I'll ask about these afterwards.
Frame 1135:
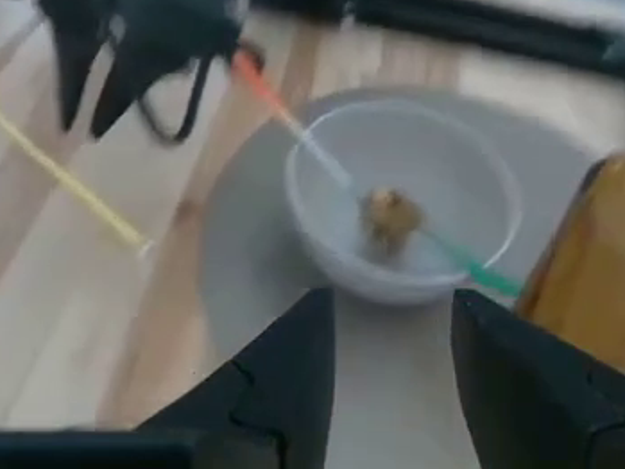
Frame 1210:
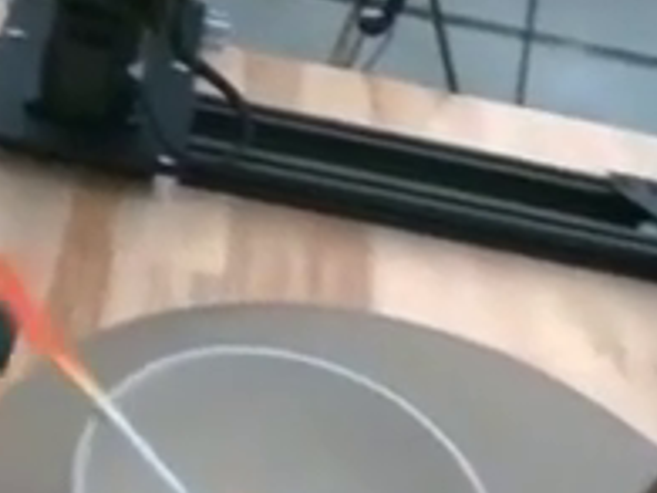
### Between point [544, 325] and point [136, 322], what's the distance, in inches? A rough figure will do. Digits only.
9

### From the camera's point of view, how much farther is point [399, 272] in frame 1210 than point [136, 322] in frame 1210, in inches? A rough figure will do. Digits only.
4

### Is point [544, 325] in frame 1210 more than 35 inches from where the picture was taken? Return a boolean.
false

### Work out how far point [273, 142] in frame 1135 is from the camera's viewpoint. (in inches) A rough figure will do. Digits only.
18

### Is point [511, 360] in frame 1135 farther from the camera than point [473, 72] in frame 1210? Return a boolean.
false

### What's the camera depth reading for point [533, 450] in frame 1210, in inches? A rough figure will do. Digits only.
21

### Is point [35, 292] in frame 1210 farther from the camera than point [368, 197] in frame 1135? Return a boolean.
true

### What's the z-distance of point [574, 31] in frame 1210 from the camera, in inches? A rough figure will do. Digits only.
126

